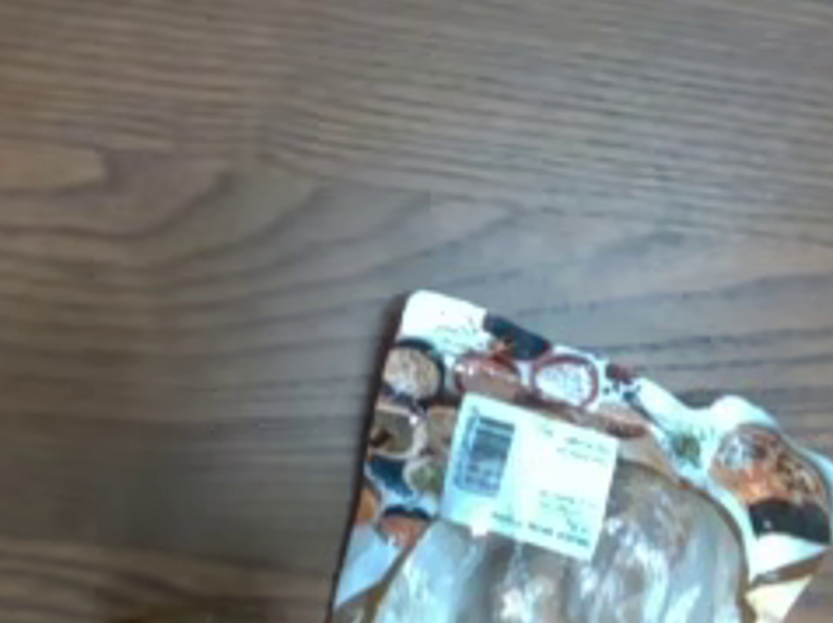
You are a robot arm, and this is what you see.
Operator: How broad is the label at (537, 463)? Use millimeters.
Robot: Around 48 mm
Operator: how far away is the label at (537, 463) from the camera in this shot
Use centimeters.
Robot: Around 34.0 cm
